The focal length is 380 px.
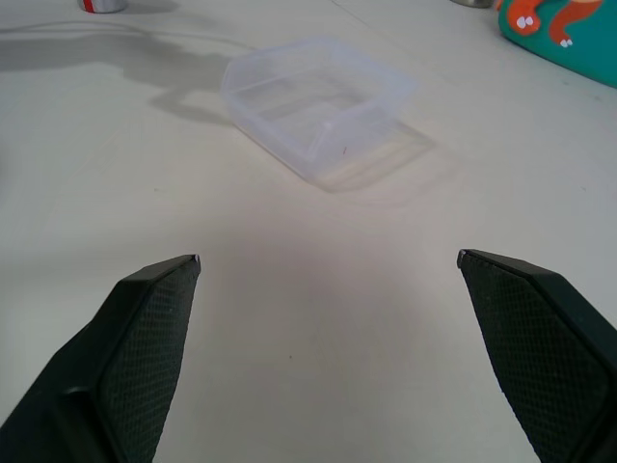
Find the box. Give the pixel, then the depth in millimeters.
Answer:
[314,102], 349 millimeters

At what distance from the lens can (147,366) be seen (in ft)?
0.225

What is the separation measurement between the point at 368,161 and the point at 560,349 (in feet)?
0.813

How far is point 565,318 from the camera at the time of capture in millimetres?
64

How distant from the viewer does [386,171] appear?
296mm

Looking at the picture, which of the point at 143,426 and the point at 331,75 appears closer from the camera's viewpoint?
the point at 143,426

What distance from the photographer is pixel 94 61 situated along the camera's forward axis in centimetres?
36.1

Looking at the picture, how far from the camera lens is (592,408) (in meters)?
0.058

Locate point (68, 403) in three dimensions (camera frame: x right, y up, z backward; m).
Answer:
(-0.033, -0.025, -0.055)

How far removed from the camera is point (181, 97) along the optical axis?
33.2 cm

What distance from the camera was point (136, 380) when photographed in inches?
2.54

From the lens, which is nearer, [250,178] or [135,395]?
[135,395]

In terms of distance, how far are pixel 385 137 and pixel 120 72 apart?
246mm

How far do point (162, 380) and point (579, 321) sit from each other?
7.6 centimetres

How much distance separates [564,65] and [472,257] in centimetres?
53.9

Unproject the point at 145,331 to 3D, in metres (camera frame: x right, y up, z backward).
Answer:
(-0.028, -0.019, -0.068)

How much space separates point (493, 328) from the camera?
86 millimetres

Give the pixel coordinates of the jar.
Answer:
[99, 5]

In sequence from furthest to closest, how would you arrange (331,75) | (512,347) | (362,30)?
(362,30) > (331,75) > (512,347)
